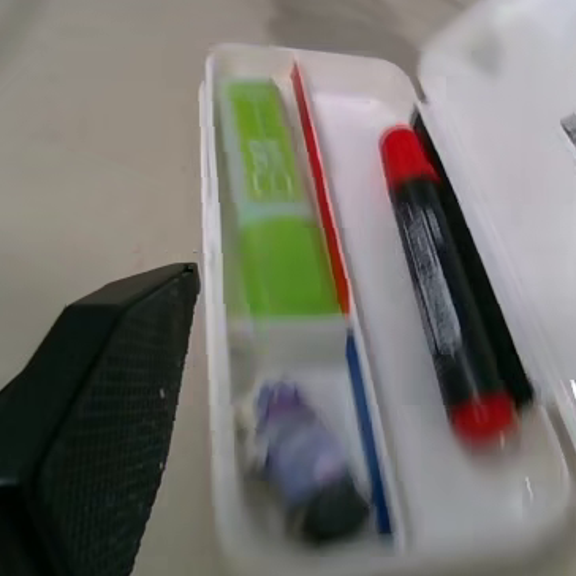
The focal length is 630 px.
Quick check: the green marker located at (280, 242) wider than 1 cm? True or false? True
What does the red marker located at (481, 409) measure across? 1.7 cm
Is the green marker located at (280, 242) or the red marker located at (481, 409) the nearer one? The red marker
